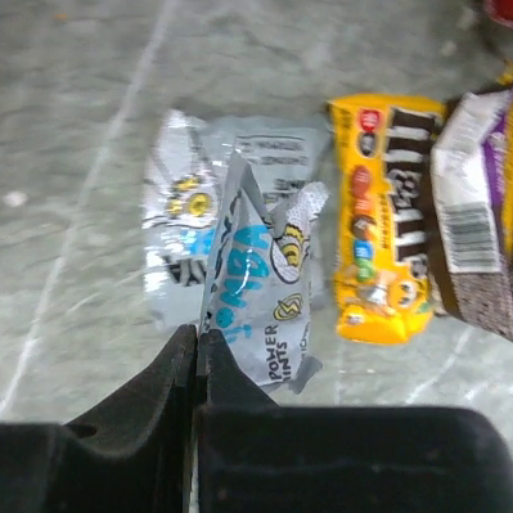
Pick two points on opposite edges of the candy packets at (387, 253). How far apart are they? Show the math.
Real size ≈ 12.0 cm
Edge pixels: (387, 95), (387, 343)
Size in the image = 343 − 95 = 248 px
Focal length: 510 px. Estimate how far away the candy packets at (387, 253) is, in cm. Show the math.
Distance = focal length × real size ÷ size in the image = 510 × 12.0 ÷ 248 = 24.7 cm
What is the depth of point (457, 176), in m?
0.213
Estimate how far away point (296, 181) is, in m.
0.240
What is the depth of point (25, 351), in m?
0.243
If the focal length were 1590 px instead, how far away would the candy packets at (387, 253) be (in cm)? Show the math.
Distance = focal length × real size ÷ size in the image = 1590 × 12.0 ÷ 248 = 76.9 cm
